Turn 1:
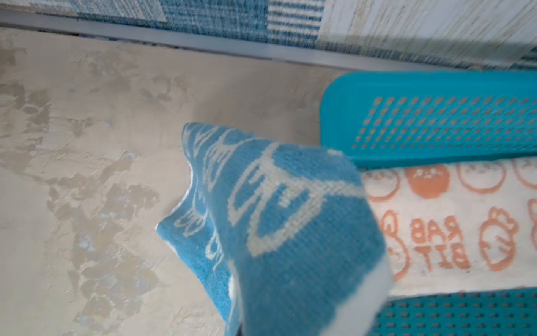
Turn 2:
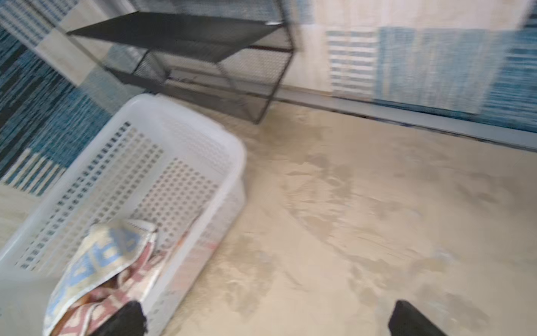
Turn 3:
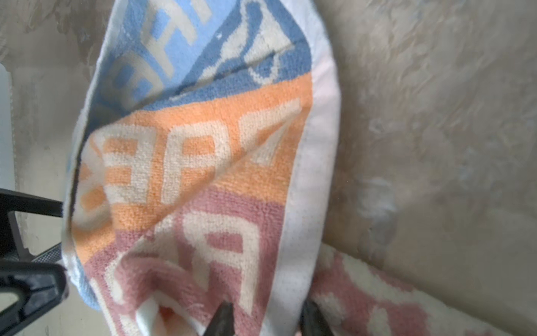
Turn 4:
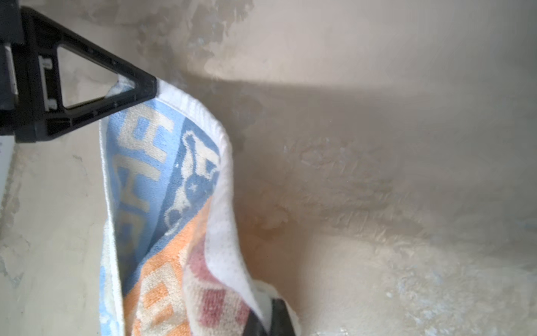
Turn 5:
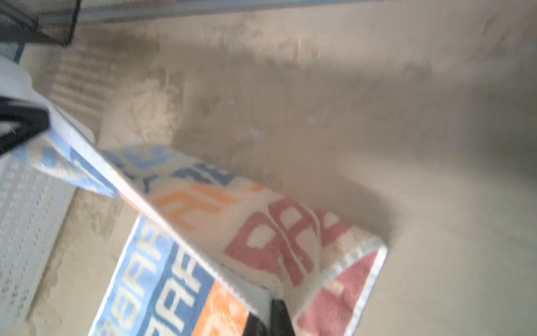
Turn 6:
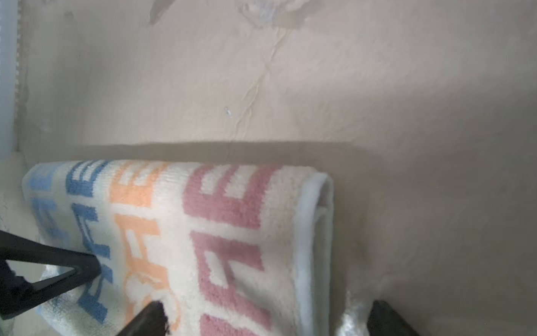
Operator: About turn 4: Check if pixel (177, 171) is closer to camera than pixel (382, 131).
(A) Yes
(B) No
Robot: B
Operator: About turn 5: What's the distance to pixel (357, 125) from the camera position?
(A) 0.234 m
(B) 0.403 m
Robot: A
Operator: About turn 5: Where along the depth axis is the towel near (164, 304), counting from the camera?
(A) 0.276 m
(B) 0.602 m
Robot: A
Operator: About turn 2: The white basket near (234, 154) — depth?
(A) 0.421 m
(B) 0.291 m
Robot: B
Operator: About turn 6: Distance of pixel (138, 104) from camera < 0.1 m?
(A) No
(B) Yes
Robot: A
